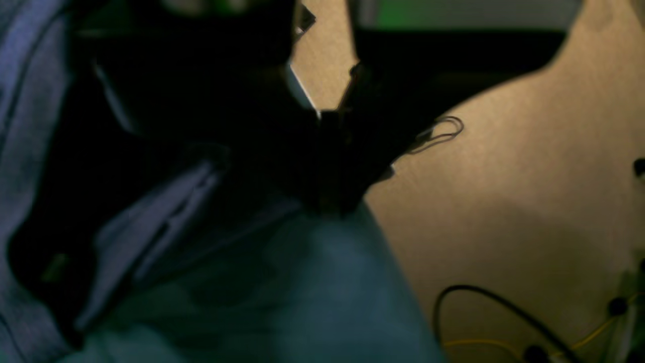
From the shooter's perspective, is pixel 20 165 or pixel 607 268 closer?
pixel 20 165

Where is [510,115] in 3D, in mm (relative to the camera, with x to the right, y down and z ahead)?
(654, -229, 942)

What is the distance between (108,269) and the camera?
123 mm

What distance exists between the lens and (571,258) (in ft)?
3.242

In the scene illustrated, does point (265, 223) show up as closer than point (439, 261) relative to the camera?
Yes

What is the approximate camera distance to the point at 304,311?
18.3 centimetres

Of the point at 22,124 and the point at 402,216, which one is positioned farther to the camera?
the point at 402,216

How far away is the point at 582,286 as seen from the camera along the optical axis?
99.4cm

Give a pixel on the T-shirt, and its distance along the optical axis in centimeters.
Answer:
(30, 101), 10.7 centimeters

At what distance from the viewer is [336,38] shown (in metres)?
0.879

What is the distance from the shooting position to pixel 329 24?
2.872ft

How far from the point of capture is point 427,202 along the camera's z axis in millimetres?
923

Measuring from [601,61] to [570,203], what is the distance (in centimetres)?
54.2

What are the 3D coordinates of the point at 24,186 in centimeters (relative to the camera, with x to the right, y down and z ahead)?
(-12.6, 0.2, 11.1)

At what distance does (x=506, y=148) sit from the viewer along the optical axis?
0.942 m

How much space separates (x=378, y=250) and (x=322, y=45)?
2.774 ft

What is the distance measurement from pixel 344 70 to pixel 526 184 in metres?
0.752

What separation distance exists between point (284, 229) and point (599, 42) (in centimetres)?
143.1
